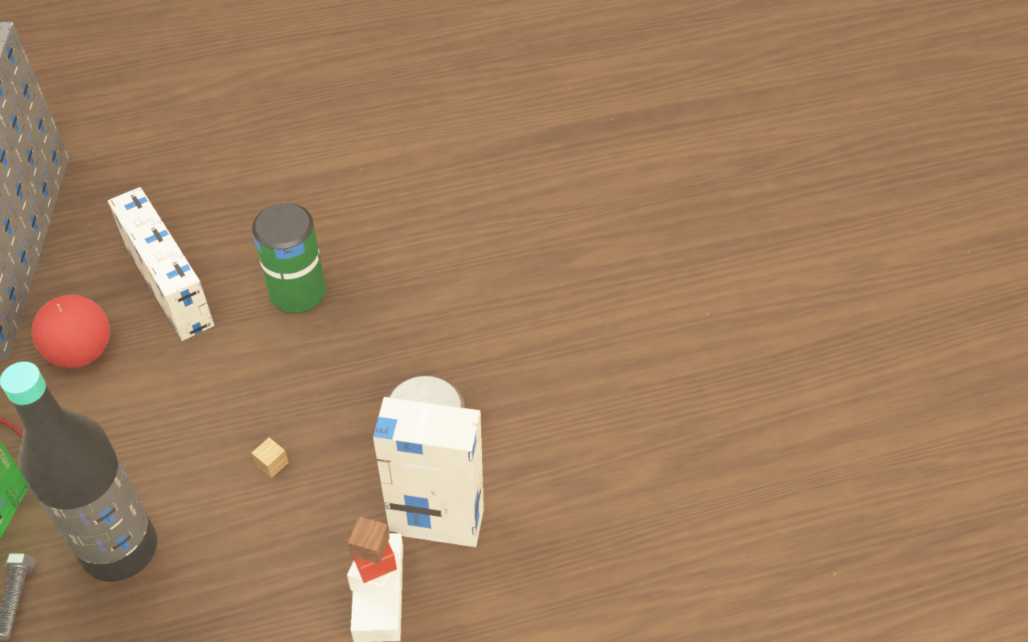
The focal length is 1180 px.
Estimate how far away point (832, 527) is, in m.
1.200
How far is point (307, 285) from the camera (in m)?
1.325
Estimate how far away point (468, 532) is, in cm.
116.1
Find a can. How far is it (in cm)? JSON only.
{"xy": [289, 258], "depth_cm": 127.8}
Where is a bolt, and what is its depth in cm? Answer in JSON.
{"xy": [13, 590], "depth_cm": 113.5}
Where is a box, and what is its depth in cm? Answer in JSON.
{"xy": [430, 470], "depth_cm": 107.4}
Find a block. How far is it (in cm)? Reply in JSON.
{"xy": [270, 457], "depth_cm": 121.7}
